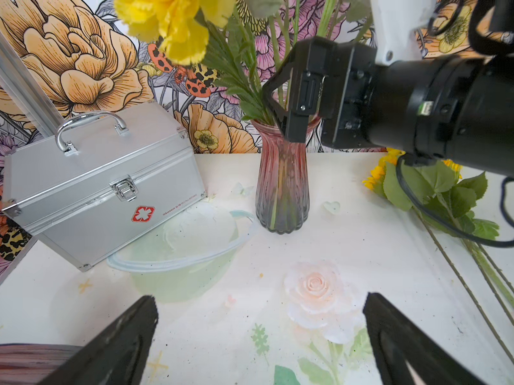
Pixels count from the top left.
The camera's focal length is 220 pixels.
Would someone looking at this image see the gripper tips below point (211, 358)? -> no
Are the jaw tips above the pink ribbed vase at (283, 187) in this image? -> no
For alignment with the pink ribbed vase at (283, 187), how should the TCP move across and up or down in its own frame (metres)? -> right 0.032 metres / down 0.063 metres
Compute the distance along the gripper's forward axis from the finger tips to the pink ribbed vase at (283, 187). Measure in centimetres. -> 23.3 centimetres
